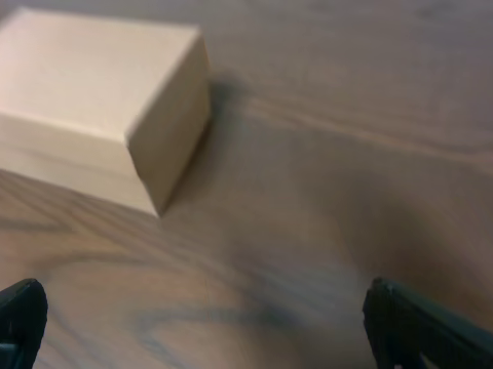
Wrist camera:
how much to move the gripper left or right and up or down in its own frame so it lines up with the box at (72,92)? left: 9 centimeters, up: 3 centimeters
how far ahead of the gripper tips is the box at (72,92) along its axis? 17 centimeters
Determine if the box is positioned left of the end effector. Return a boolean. true
